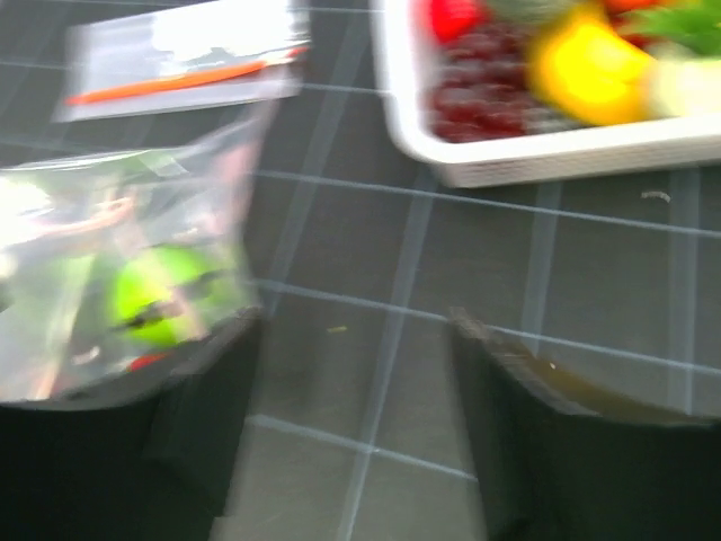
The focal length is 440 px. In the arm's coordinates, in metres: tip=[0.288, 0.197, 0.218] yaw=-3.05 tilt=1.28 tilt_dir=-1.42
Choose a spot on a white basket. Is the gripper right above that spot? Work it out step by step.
White basket: pixel (407, 56)
Where the gripper would land: (408, 397)
Offset right in the image ≈ 0.017 m
Offset up in the image ≈ 0.221 m
Image right, in the arm's axes = (cos(yaw), sin(yaw)) = (cos(-3.05), sin(-3.05)) = (-0.996, -0.091)
Image up, in the arm's axes = (-sin(yaw), cos(yaw)) = (0.091, -0.996)
Move = offset right * image right + offset up * image up = 0.017 * (-0.996, -0.091) + 0.221 * (0.091, -0.996) = (0.003, -0.222) m
New position = tip + move = (0.288, 0.197) + (0.003, -0.222) = (0.291, -0.025) m
Distance to move = sqrt(0.003^2 + (-0.222)^2) = 0.222 m
Lined up (within 0.02 m)? 0.222 >= 0.02, so no
